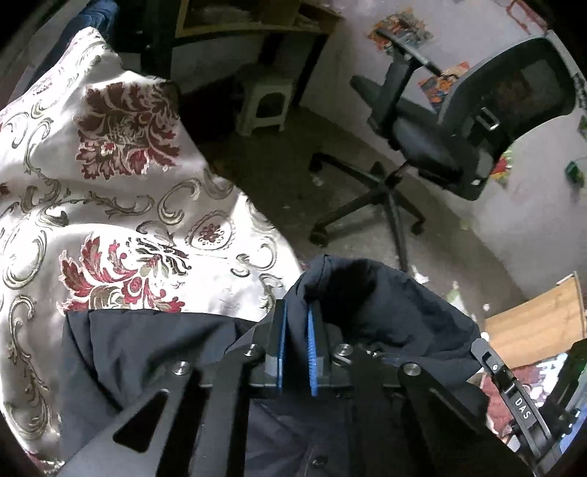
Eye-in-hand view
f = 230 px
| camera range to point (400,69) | 37 cm. |
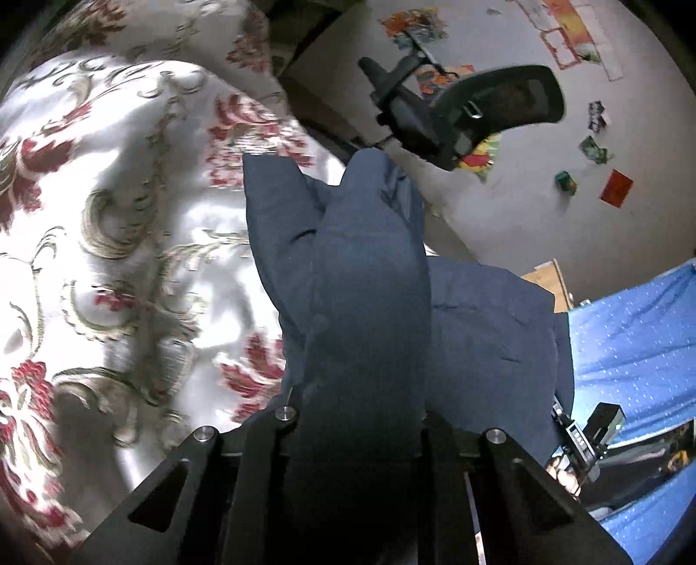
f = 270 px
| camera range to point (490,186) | 166 cm. |
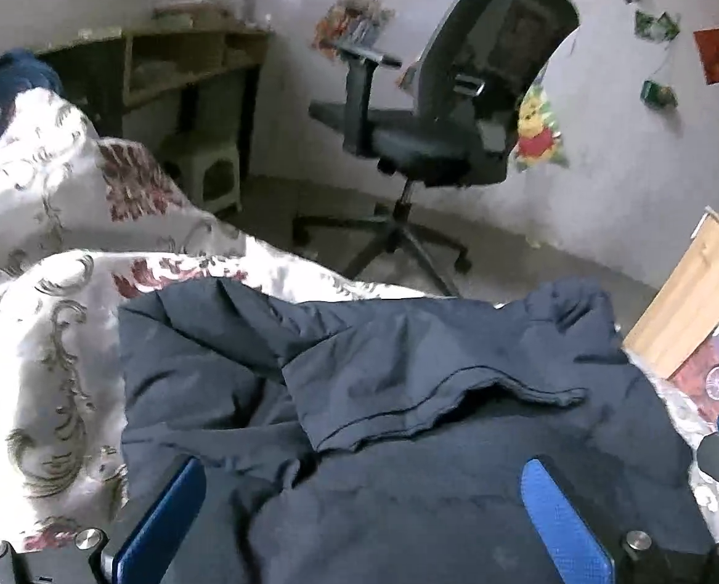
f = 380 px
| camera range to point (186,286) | 28 cm. |
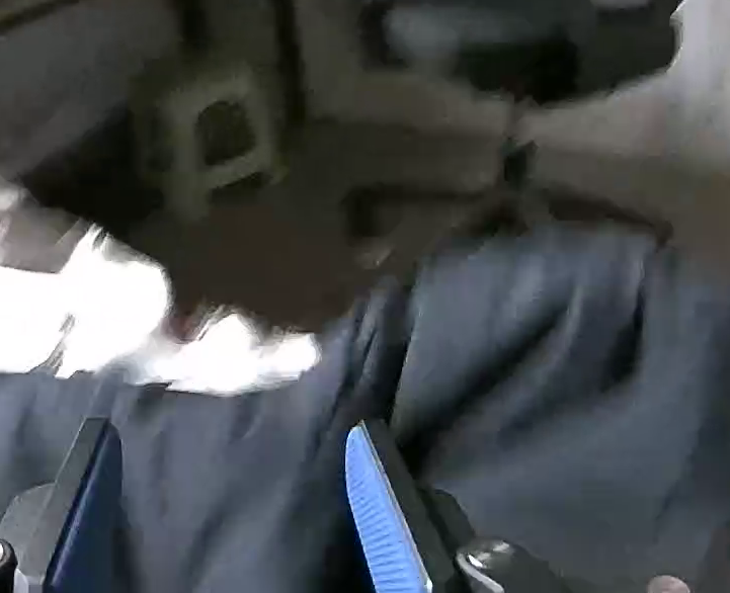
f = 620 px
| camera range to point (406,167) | 147 cm. |
